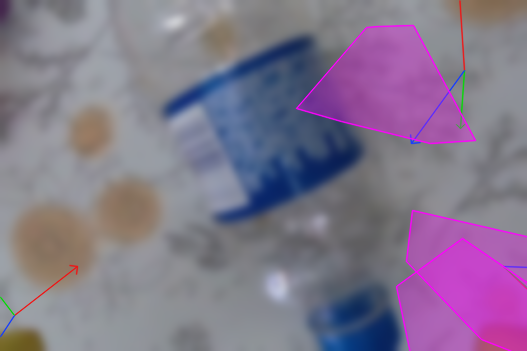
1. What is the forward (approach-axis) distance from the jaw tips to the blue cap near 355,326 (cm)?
4.3 centimeters
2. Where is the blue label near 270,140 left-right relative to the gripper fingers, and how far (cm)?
0.3 centimeters right
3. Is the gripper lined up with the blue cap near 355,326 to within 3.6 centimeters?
nope
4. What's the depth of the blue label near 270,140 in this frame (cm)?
12.2 centimeters
